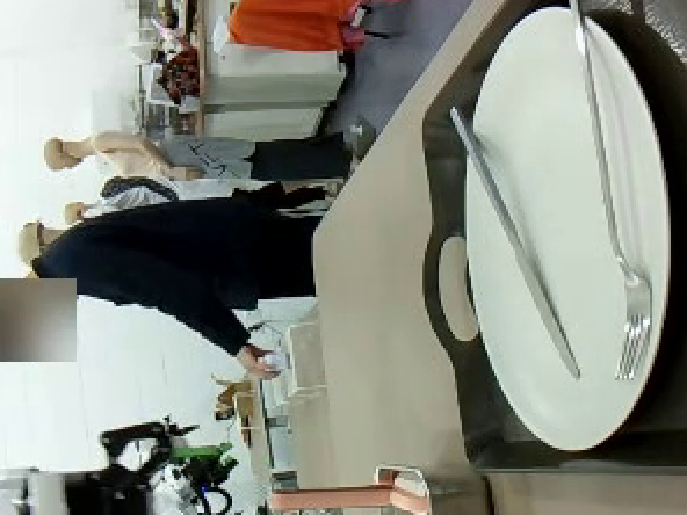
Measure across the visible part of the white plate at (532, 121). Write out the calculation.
Actual size ≈ 25.2 cm
Edges: (568, 12), (568, 448)
Size in pixels = 448 − 12 = 436 px
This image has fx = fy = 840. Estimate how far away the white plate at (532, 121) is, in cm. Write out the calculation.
Depth = focal length × actual size / size in pixels = 840 × 25.2 / 436 = 48.6 cm
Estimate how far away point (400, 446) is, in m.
0.943
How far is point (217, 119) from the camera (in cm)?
430.3
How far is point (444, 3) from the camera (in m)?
2.899
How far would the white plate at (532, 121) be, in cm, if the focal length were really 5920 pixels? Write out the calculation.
Depth = focal length × actual size / size in pixels = 5920 × 25.2 / 436 = 342.2 cm
